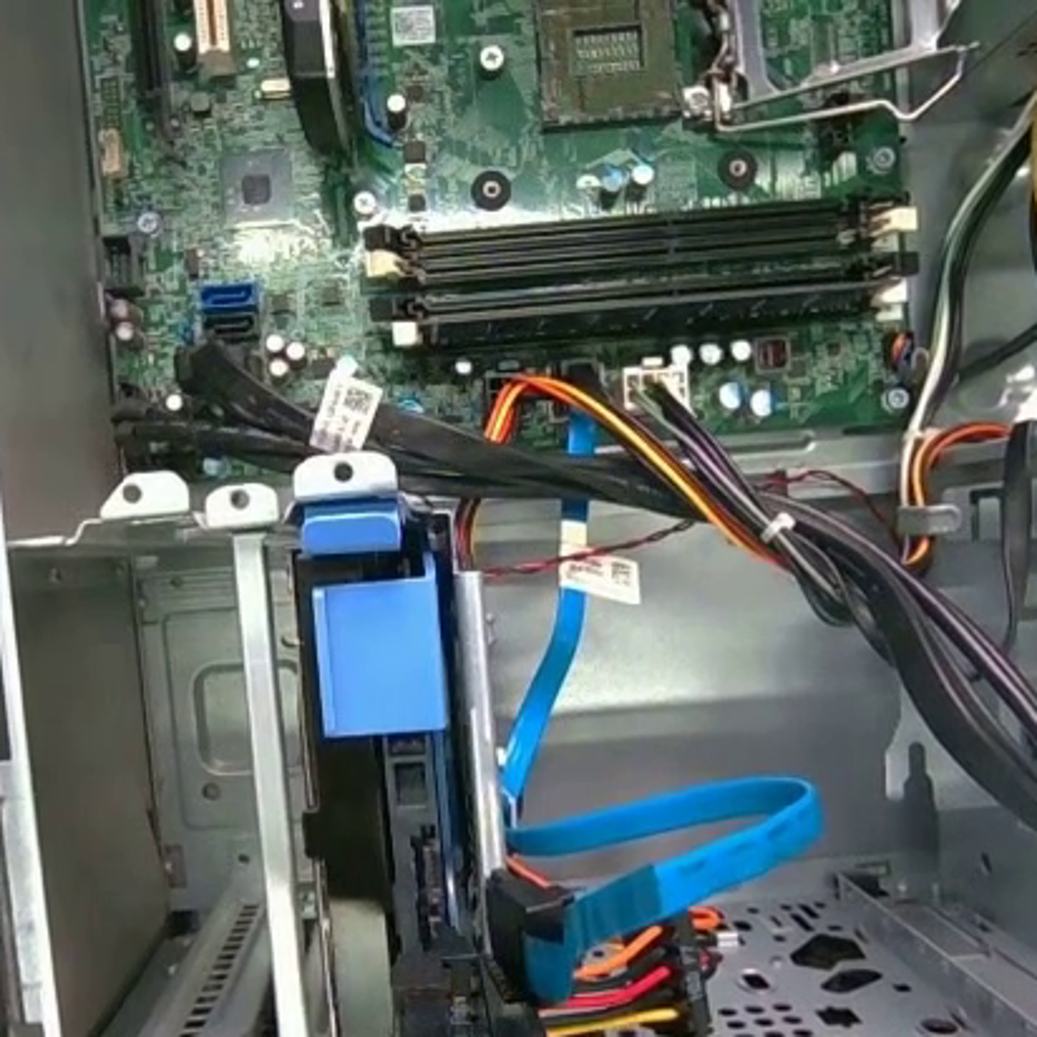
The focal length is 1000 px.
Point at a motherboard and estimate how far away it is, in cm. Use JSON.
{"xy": [436, 200], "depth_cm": 30.4}
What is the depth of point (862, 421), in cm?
30.7
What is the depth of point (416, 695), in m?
0.172
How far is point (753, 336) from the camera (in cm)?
30.2
